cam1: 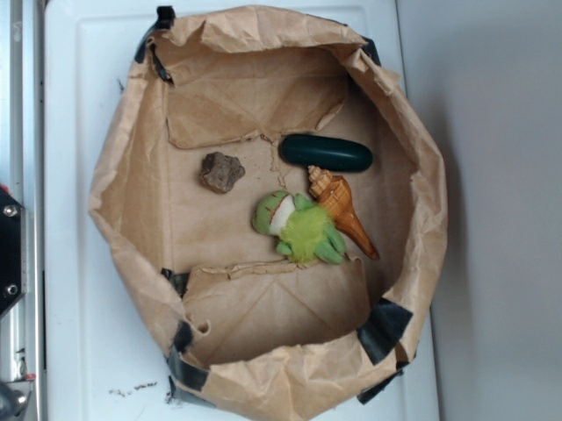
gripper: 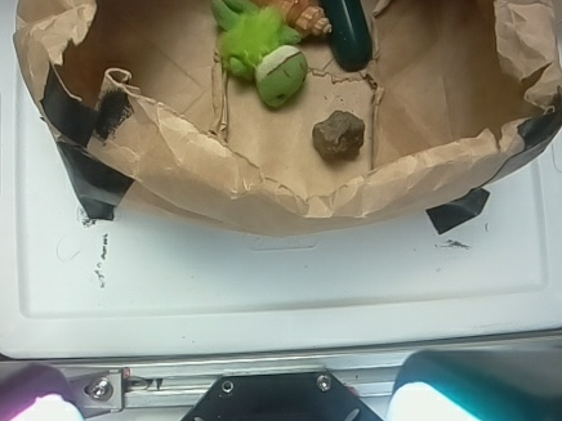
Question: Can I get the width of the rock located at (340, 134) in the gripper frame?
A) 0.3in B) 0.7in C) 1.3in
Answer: C) 1.3in

